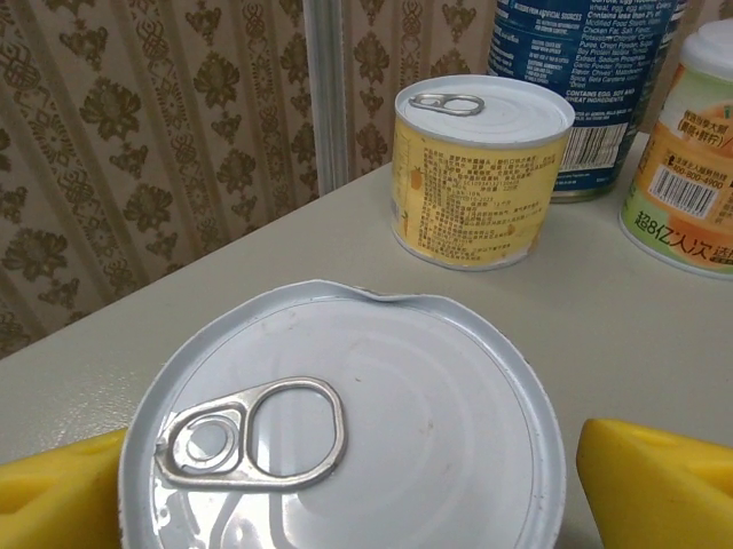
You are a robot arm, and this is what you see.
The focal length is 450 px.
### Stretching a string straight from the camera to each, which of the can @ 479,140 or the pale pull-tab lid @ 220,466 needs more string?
the can

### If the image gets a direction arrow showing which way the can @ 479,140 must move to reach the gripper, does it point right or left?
left

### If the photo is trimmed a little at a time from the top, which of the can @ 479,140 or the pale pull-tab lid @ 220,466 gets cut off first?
the can

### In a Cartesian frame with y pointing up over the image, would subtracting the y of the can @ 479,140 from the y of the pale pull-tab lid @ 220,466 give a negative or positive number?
negative

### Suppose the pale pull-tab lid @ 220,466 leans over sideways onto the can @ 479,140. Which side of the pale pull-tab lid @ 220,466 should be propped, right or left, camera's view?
right

